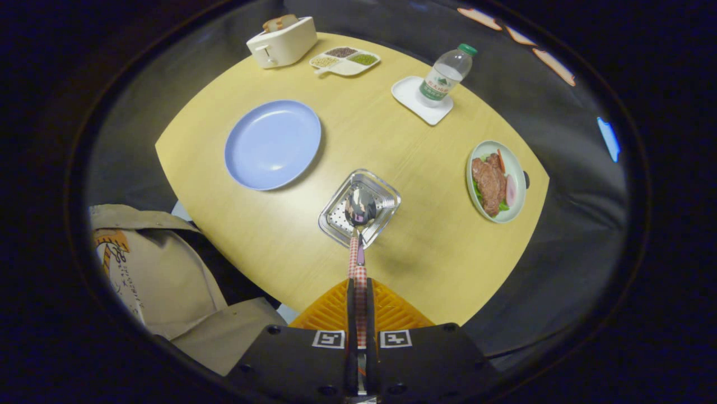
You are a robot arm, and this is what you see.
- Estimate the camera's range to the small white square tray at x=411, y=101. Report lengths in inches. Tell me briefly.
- About 13.4in from the camera.
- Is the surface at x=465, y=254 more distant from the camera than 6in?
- yes
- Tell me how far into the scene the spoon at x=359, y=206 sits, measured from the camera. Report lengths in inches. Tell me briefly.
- Maybe 8.3in.
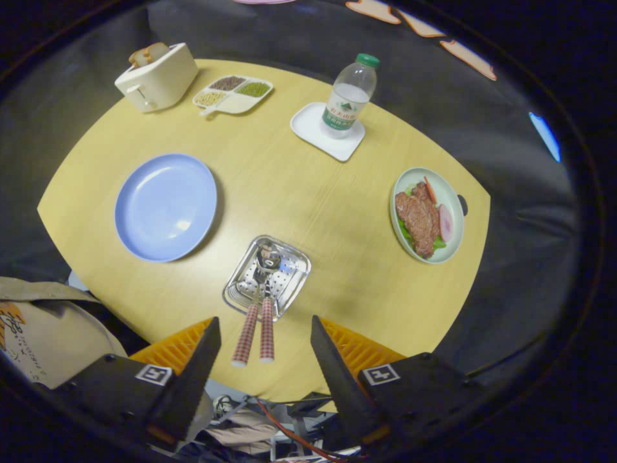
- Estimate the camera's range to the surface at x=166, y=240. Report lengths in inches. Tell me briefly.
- About 11.9in from the camera.
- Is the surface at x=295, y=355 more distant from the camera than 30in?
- no
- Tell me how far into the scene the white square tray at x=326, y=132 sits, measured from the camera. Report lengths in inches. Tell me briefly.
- Maybe 14.7in.
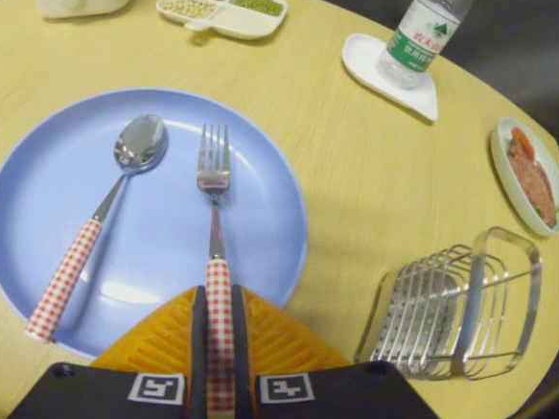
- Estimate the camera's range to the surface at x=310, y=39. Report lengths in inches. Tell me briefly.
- About 13.9in from the camera.
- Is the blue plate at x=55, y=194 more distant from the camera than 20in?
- no
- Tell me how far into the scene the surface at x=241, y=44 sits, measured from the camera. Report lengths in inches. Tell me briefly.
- Maybe 12.2in.
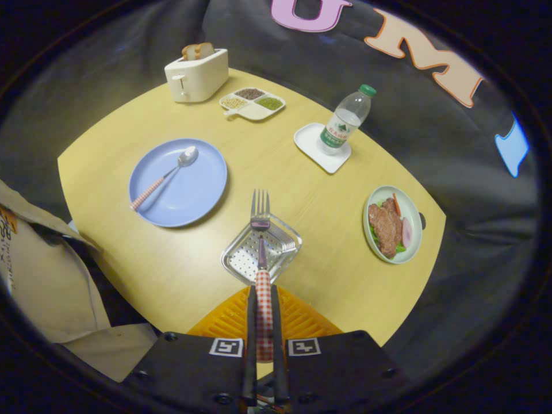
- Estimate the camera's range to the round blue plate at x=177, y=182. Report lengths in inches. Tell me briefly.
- About 13.7in from the camera.
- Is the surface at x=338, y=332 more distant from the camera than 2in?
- yes
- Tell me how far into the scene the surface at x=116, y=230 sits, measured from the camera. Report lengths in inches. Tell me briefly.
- Maybe 11.6in.
